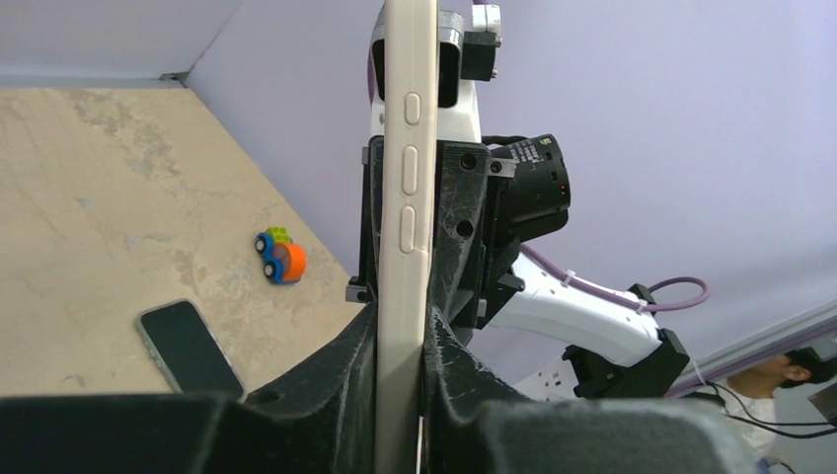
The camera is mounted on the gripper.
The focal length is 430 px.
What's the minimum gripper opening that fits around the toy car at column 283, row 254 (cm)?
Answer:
Approx. 6.7 centimetres.
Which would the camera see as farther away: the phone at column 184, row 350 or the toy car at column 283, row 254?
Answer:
The toy car.
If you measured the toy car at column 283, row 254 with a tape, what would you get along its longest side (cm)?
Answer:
Approx. 10.0 centimetres.
